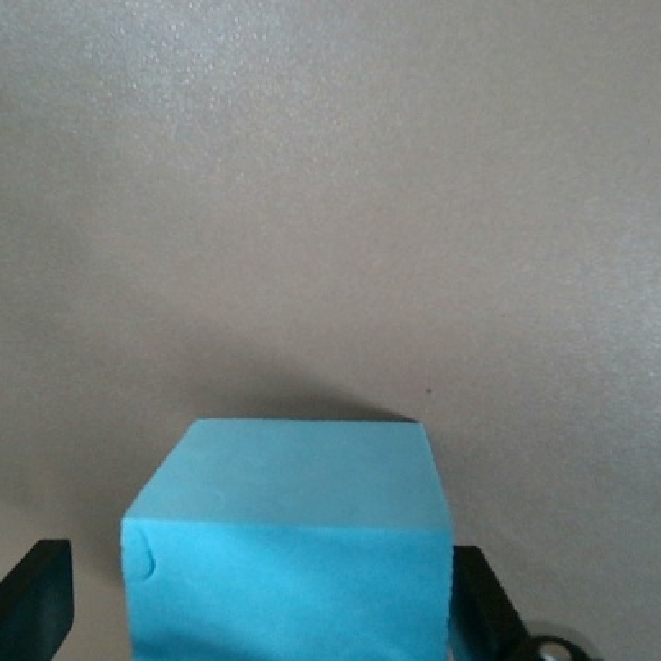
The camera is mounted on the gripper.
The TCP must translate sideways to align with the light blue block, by 0.008 m to the right.
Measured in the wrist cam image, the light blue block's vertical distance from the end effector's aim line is 0.029 m up.
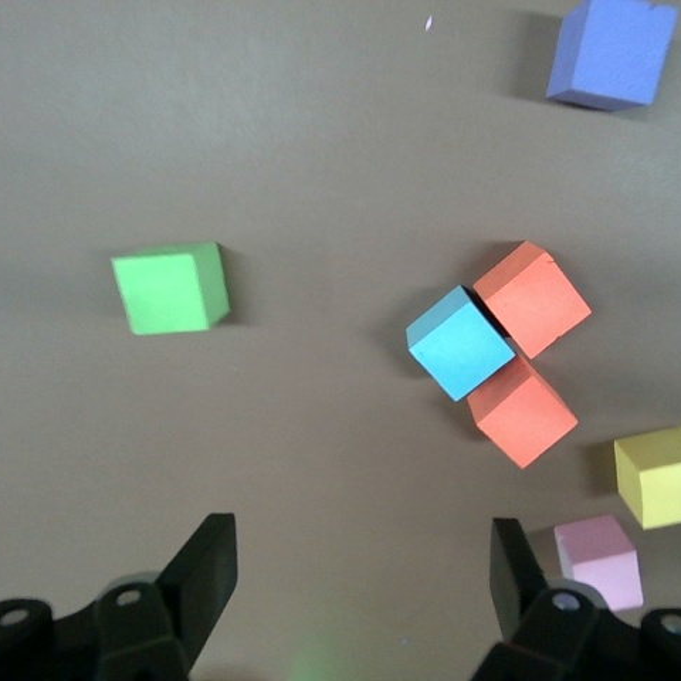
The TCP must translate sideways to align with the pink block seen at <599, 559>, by 0.195 m to the right.
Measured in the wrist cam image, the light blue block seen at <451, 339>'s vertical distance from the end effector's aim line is 0.044 m up.
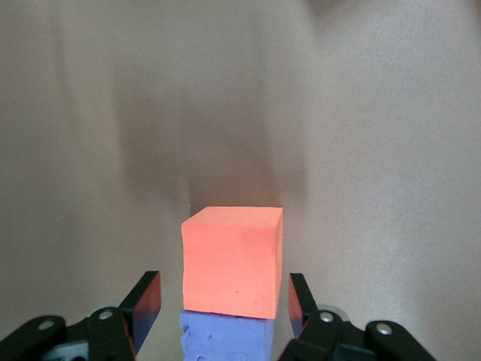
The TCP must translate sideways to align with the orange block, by 0.005 m to the right.
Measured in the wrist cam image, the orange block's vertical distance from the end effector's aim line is 0.026 m up.
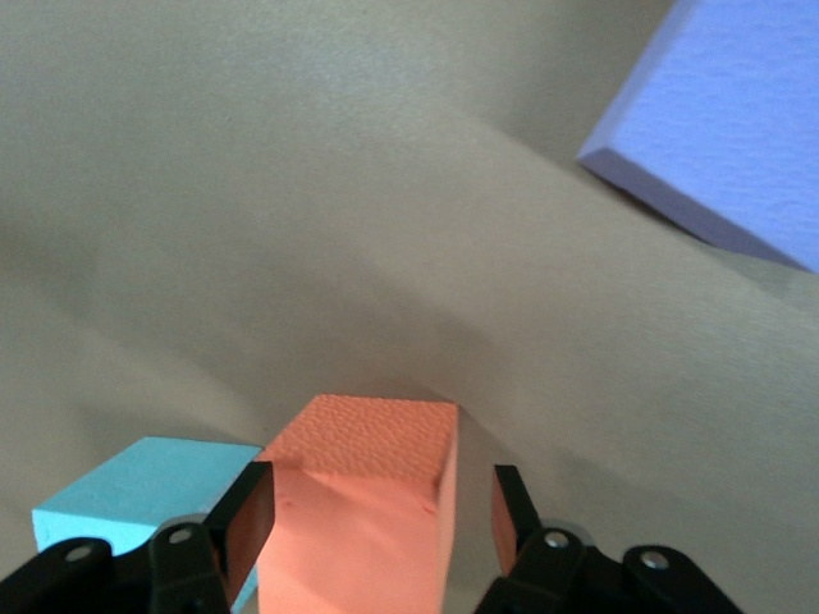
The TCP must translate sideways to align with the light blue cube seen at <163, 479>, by 0.091 m to the left.
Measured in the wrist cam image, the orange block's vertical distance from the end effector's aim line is 0.008 m down.
